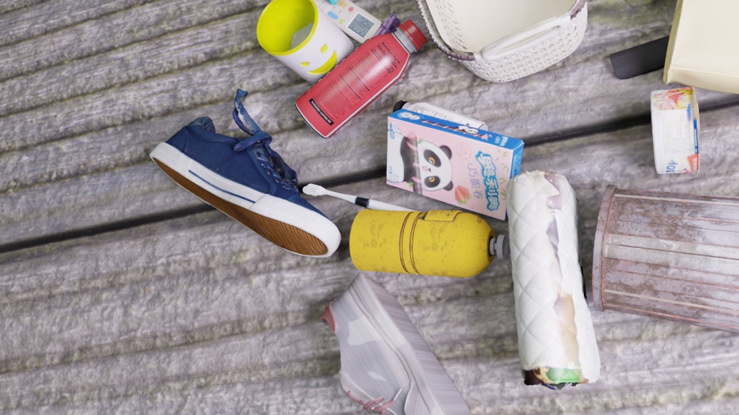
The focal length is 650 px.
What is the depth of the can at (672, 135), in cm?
65.3
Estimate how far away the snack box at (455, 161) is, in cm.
72.4
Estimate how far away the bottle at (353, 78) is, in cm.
80.2
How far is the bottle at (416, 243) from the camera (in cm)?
70.8
